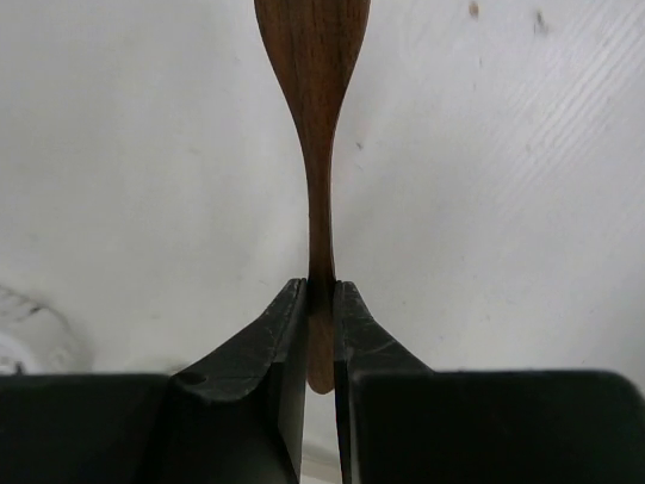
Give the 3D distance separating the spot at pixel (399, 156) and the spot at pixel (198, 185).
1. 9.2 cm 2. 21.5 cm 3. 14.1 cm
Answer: 1
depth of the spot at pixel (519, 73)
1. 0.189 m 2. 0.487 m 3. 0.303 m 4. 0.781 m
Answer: 1
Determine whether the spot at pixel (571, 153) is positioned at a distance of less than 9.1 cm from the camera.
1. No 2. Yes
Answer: 1
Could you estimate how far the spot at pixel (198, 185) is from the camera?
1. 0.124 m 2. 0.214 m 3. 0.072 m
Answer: 2
